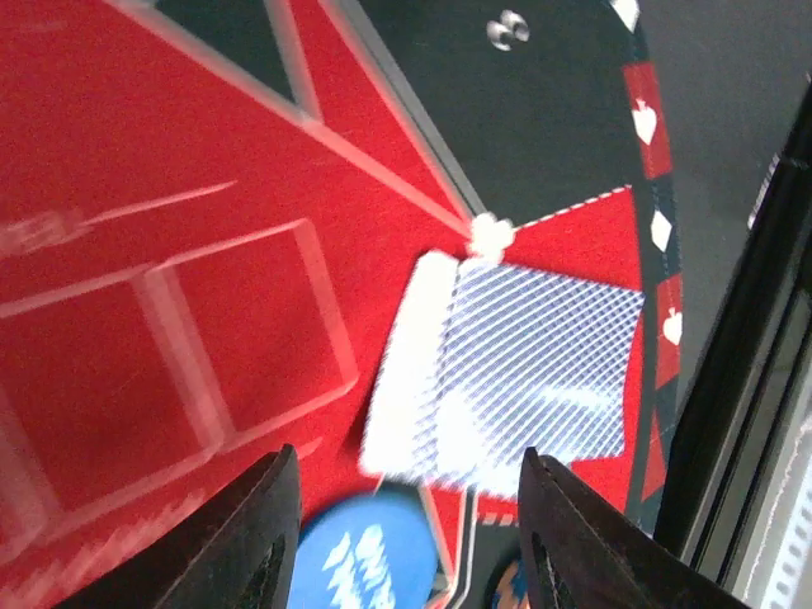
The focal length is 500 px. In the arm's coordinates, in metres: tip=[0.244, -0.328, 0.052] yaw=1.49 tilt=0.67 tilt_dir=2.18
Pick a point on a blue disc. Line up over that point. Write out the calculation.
Blue disc: pixel (368, 552)
Spot straight below the gripper: (331, 427)
Offset right in the image ≈ 0.010 m
Offset up in the image ≈ -0.035 m
Image right, in the arm's axes = (cos(yaw), sin(yaw)) = (cos(1.49), sin(1.49)) = (0.081, 0.997)
Image up, in the arm's axes = (-sin(yaw), cos(yaw)) = (-0.997, 0.081)
Move = offset right × image right + offset up × image up = 0.010 × (0.081, 0.997) + (-0.035) × (-0.997, 0.081) = (0.036, 0.007) m
New position = tip + move = (0.244, -0.328) + (0.036, 0.007) = (0.280, -0.321) m
Length of the move = √(0.036² + 0.007²) = 0.037 m
Already lined up (within 0.02 m)? 0.037 ≥ 0.02, so no
